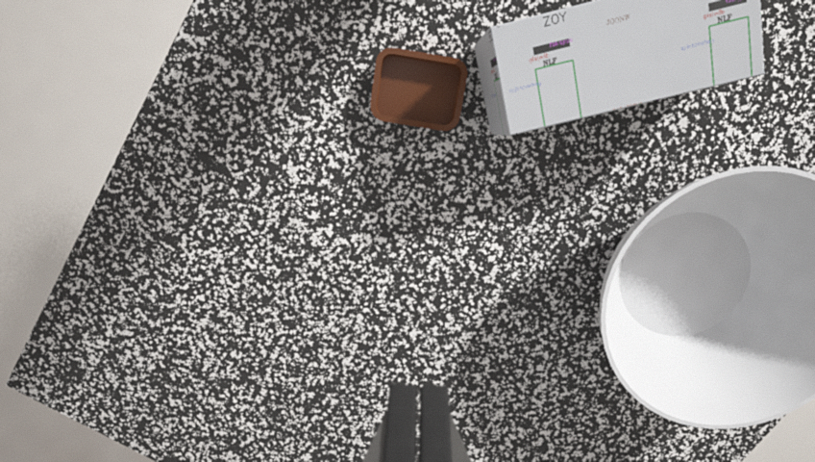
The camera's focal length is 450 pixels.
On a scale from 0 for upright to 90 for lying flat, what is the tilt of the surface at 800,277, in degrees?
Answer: 36 degrees.
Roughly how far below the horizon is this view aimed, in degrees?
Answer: 77 degrees.
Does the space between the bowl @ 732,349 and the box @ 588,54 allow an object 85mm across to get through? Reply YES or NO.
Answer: NO.
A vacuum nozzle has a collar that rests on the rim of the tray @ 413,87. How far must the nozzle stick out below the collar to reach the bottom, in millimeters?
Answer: 12mm.
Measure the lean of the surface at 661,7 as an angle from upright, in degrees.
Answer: 90 degrees.
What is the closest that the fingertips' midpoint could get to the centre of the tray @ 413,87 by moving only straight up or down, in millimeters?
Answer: 86mm.
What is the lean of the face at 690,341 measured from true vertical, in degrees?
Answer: 40 degrees.
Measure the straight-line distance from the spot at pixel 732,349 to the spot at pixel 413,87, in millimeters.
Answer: 363mm.
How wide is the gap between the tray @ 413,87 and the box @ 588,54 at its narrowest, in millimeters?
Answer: 11mm.
